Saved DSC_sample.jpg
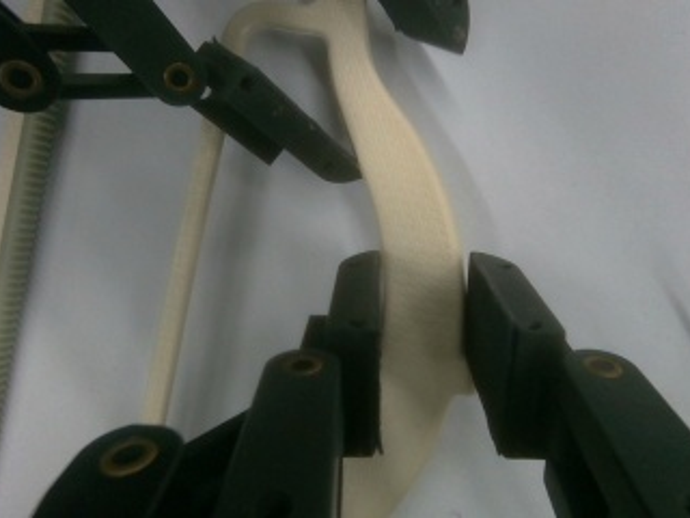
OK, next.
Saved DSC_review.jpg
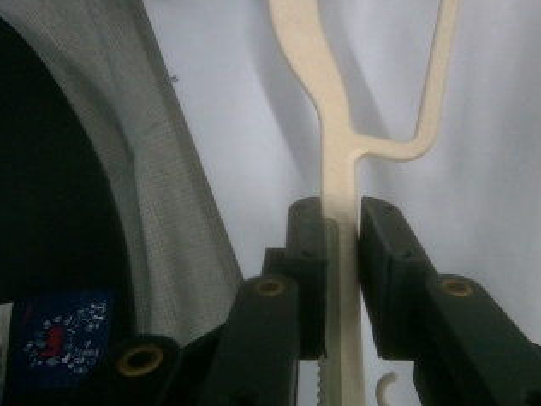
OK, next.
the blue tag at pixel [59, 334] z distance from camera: 179 mm
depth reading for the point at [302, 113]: 154 mm
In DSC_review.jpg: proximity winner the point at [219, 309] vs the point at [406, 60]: the point at [406, 60]
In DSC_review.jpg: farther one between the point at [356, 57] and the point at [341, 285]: the point at [356, 57]
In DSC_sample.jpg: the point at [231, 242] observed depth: 127 mm
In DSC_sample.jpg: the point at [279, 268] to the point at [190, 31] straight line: 67 mm
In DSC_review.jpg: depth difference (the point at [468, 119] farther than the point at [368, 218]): 57 mm
